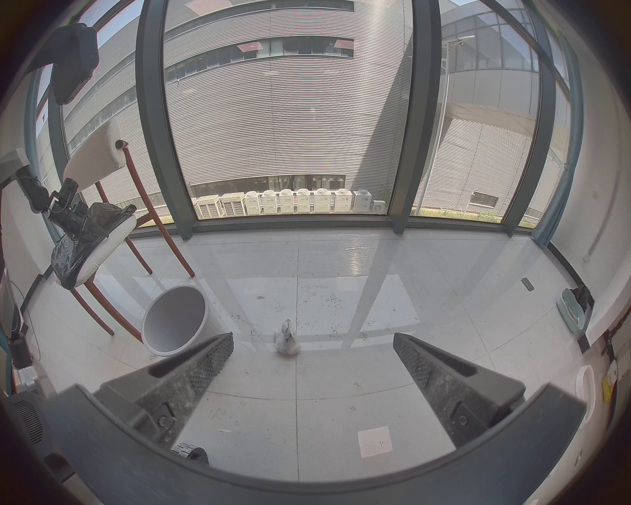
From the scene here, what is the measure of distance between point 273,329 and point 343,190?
35.47 inches

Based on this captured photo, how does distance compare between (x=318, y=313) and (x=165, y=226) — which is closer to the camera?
(x=318, y=313)

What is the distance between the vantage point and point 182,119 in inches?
26.45

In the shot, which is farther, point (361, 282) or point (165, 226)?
point (165, 226)

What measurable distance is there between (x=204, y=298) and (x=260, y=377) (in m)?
0.31

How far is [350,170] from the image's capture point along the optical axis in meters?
0.98

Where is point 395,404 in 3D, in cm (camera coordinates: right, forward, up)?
(25.1, 40.0, -47.2)

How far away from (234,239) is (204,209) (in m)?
0.36

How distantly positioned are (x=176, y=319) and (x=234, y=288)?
30.7 cm

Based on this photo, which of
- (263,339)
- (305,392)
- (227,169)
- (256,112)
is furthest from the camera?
(227,169)

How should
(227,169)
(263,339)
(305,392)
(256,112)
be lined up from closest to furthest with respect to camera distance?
1. (305,392)
2. (263,339)
3. (256,112)
4. (227,169)

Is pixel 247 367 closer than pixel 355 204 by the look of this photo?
Yes

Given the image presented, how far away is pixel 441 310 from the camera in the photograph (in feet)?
2.12

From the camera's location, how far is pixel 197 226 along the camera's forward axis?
1057 millimetres

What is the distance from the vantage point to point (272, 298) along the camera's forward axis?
2.347 feet

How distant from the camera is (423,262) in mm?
890

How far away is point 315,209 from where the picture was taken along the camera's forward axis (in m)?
1.15

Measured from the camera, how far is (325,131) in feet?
2.70

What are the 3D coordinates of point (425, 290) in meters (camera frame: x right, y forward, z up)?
(0.537, 0.739, -0.177)

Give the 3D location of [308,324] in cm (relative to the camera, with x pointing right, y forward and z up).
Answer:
(-2.7, 63.1, -27.0)

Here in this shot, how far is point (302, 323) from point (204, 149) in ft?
3.64

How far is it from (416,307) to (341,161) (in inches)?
34.76

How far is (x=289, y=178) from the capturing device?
995mm
